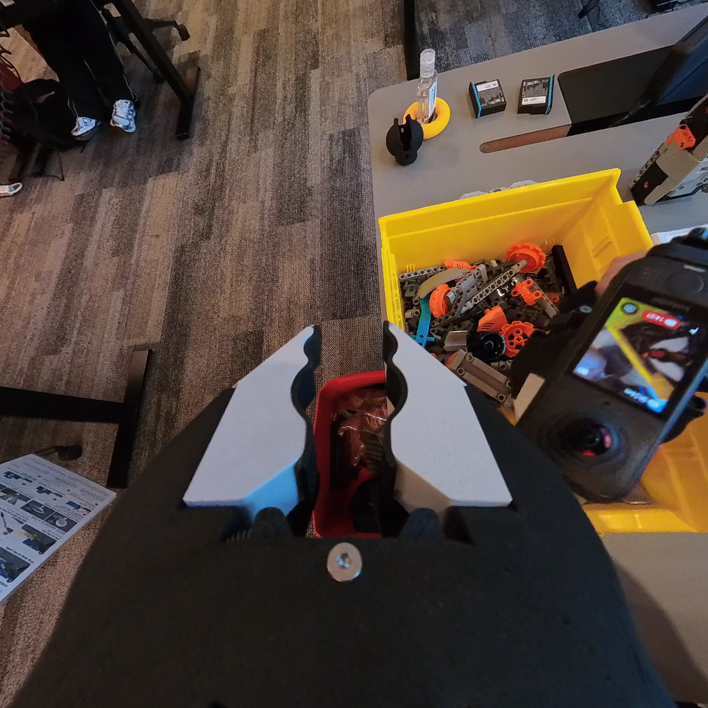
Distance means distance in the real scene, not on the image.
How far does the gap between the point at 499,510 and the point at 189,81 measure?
262.1 centimetres

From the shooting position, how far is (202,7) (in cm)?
206.4

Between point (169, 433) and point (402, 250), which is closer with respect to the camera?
point (402, 250)

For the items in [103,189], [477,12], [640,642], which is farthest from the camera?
[103,189]

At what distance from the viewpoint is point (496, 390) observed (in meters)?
0.294

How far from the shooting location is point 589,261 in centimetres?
29.9

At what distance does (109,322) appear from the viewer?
142.6 cm

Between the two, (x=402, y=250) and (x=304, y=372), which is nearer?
(x=304, y=372)

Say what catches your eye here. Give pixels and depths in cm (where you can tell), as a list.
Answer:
- yellow ring [441, 124]
- yellow bin [499, 207]: 29.0 cm
- grey table [441, 171]: 42.0 cm
- leaflet [36, 513]: 77.8 cm

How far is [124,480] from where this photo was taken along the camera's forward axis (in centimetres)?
116.2

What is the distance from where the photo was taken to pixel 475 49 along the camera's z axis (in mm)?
1441

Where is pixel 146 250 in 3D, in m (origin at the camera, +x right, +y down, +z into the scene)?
(-1.051, -0.527, 1.513)

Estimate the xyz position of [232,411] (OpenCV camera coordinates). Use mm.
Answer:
(-35, 17, 85)

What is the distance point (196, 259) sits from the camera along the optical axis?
1426mm

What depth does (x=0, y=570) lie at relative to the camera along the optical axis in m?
0.646

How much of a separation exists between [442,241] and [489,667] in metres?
0.340

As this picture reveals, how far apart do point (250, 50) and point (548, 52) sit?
2.166 metres

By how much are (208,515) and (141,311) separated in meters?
1.674
